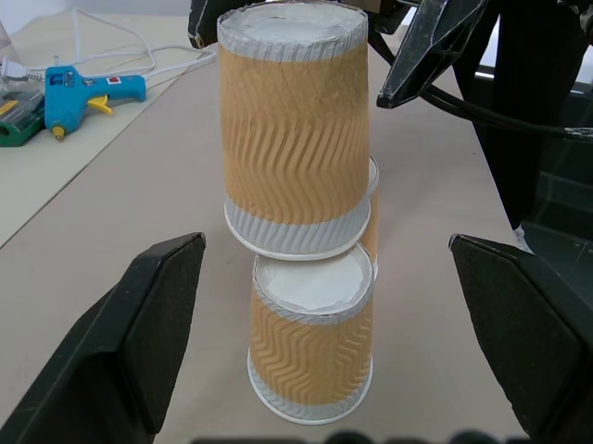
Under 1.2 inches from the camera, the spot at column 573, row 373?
no
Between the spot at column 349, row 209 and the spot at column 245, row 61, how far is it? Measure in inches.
Straight line: 2.6 inches.
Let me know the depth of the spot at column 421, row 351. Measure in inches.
The depth is 8.2 inches.
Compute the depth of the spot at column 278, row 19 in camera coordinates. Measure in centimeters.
Around 11.8 centimeters.
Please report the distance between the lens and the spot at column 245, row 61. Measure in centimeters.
Looks like 10.8 centimeters.
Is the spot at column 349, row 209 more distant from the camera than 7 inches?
no
